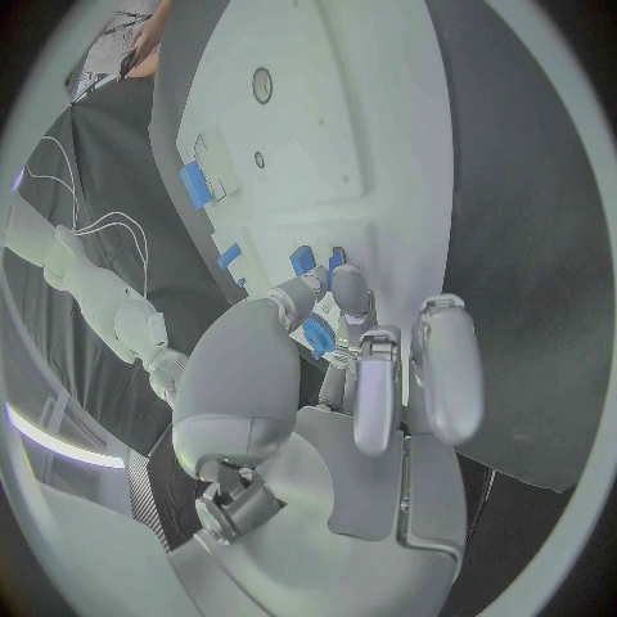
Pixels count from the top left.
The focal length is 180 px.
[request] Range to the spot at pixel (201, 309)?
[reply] About 1.043 meters.
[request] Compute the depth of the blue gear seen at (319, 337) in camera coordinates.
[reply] About 0.233 meters.
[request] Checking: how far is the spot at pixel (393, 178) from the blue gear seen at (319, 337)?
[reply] About 0.180 meters.
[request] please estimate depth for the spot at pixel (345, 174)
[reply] About 0.089 meters.
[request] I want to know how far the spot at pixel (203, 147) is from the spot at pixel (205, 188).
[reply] About 0.089 meters.
